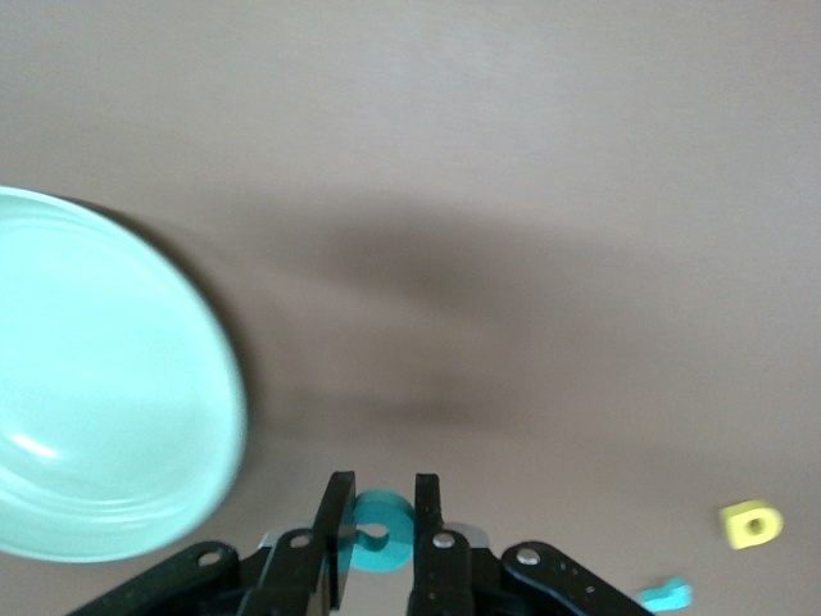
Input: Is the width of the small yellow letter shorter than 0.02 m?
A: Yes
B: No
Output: B
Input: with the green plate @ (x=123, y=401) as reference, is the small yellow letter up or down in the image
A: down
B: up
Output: A
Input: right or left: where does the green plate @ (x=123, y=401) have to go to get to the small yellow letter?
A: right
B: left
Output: A
